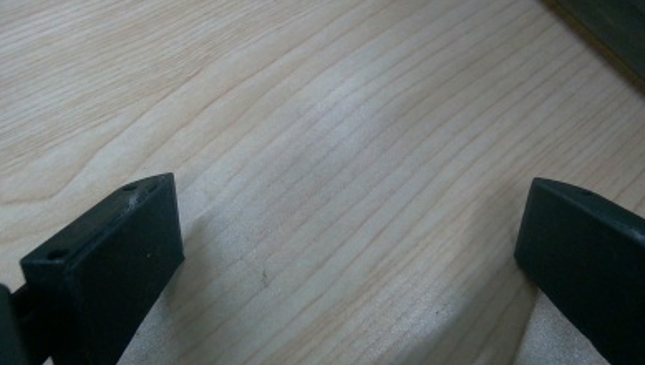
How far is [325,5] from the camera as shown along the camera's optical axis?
0.447 feet

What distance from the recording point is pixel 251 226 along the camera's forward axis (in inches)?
3.94

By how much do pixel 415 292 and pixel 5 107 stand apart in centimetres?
14.0

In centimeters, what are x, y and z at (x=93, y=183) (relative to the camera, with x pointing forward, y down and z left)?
(10.4, 0.0, 6.8)

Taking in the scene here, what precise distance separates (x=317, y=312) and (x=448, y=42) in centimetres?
10.4

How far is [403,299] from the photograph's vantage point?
0.094m

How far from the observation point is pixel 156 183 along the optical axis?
78 mm

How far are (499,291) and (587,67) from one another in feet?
0.294

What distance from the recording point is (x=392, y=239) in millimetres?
100

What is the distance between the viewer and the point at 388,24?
133 millimetres

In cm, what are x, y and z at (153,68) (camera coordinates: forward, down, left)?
(12.2, -3.9, 5.9)

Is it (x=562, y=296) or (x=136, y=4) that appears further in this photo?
(x=136, y=4)

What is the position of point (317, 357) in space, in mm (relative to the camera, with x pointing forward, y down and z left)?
(87, 42, 1)

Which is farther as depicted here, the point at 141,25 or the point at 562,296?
the point at 141,25

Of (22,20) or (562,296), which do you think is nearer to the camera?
(562,296)

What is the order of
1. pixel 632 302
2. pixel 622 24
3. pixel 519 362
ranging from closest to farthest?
pixel 632 302
pixel 519 362
pixel 622 24

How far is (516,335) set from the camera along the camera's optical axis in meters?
0.091

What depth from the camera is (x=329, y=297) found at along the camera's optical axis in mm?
93

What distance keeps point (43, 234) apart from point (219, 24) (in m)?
0.090

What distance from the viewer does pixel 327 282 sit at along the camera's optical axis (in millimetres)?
95

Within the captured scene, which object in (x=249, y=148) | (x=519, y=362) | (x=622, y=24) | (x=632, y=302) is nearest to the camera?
(x=632, y=302)

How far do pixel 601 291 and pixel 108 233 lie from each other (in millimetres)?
91
